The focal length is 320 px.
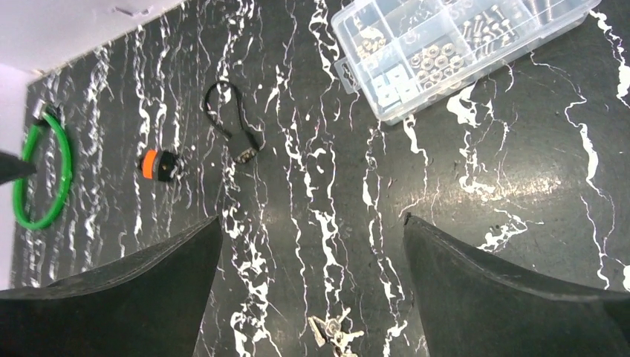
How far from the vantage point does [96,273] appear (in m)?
0.081

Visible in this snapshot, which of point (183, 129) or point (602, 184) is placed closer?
point (602, 184)

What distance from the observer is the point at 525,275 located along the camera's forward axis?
8.1cm

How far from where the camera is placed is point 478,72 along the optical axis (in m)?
0.309

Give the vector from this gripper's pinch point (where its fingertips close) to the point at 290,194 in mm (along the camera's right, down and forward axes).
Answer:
(-23, -2, 242)

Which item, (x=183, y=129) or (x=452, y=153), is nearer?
(x=452, y=153)

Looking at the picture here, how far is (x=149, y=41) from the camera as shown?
21.87 inches

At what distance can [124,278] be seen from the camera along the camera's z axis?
78mm

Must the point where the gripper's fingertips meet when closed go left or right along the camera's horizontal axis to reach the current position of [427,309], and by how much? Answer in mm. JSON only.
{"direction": "right", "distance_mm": 49}

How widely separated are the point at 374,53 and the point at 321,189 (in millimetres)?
157

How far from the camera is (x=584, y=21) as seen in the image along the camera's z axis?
0.938 feet

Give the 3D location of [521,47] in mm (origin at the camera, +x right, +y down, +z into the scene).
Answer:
(189, -123, 293)

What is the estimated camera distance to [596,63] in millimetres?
277

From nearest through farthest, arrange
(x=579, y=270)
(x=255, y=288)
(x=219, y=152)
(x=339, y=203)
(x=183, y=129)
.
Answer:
(x=579, y=270), (x=339, y=203), (x=255, y=288), (x=219, y=152), (x=183, y=129)

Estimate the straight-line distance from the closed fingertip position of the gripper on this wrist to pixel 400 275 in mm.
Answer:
212

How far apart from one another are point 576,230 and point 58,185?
2.609ft

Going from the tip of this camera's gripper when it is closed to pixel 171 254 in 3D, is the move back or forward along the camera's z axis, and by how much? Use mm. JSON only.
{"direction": "back", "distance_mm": 52}

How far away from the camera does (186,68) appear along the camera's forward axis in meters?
0.504

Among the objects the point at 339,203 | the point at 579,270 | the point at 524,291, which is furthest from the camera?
the point at 339,203

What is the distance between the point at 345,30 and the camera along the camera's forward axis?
0.349 metres

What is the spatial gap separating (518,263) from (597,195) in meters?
0.084

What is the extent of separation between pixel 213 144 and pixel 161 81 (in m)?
0.171

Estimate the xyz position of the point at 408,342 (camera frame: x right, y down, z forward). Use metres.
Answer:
(0.090, 0.156, 0.311)

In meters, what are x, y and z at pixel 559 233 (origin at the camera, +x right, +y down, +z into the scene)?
(0.209, 0.044, 0.272)

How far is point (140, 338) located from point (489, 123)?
324 millimetres

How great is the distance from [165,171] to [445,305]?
1.513 ft

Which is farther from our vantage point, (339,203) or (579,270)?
(339,203)
